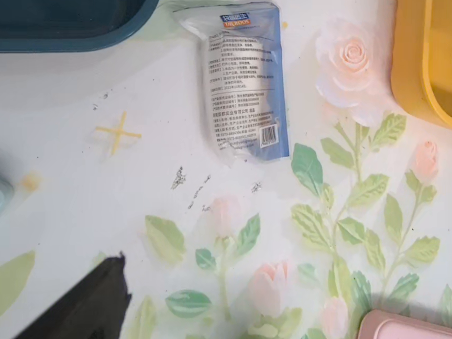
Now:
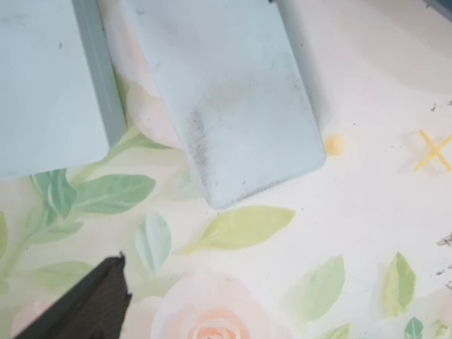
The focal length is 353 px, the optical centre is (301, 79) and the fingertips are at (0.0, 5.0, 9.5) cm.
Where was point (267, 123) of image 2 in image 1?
out of view
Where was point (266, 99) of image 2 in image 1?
out of view
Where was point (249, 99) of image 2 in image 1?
out of view
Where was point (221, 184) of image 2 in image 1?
out of view
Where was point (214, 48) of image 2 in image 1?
out of view
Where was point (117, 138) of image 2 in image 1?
out of view
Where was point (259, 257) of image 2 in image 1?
[26, 306]
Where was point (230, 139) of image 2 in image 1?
out of view
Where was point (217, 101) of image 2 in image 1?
out of view
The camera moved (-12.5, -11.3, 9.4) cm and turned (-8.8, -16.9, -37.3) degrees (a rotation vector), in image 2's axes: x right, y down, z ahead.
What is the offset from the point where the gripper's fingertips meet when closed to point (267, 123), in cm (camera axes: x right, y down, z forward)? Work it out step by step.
Match in image 1: out of view, so can't triangulate
Estimated depth: about 17.3 cm
Right of the camera: about -1.6 cm
Down from the camera: about 2.0 cm
From the fingertips = (right, down, depth) - fingertips = (-1.6, 2.0, 17.3) - (0.0, 5.0, 9.5) = (-1.6, -3.0, 7.8) cm
Would the fingertips close on that exact spot? no
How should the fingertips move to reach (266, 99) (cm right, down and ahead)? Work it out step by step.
Match in image 1: out of view, so can't triangulate
Estimated depth: about 17.1 cm
Right of the camera = (x - centre x) * depth / focal length = (266 - 301) * 17.1 / 353 = -1.7 cm
Down from the camera = (y - centre y) * depth / focal length = (99 - 79) * 17.1 / 353 = 1.0 cm
From the fingertips = (right, down, depth) - fingertips = (-1.7, 1.0, 17.1) - (0.0, 5.0, 9.5) = (-1.7, -4.0, 7.6) cm
Would the fingertips close on that exact spot? no
